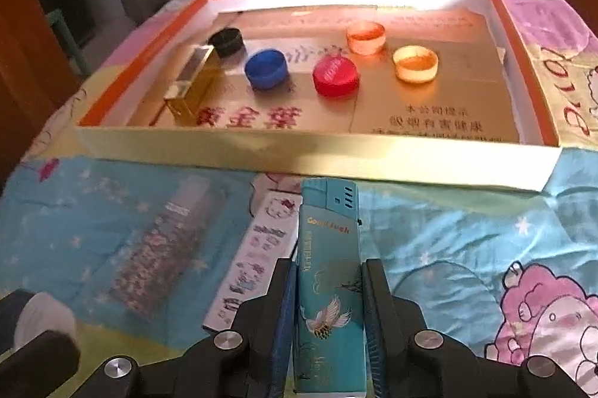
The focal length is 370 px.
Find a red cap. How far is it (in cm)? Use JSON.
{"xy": [333, 75], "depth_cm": 23.3}
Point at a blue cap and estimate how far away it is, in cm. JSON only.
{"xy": [267, 69], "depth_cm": 24.7}
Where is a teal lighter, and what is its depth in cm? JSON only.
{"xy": [330, 329], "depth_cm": 10.7}
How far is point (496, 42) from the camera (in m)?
0.262
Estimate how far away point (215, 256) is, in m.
0.173
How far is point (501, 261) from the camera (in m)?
0.152
